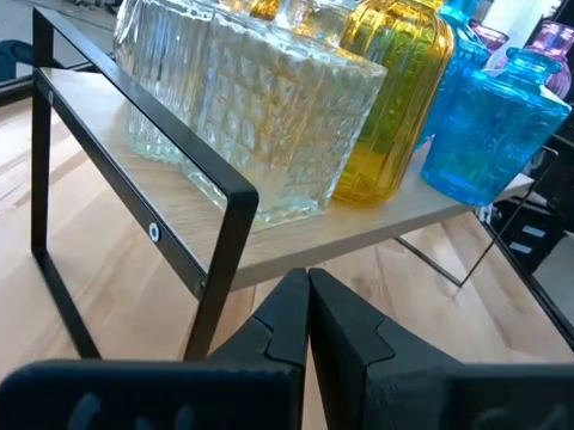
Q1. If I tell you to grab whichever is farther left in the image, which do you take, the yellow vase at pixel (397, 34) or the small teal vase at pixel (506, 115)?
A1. The yellow vase.

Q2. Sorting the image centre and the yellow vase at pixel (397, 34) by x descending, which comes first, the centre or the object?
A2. The object.

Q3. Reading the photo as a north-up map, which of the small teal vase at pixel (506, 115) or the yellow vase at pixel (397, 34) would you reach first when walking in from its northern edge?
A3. The yellow vase.

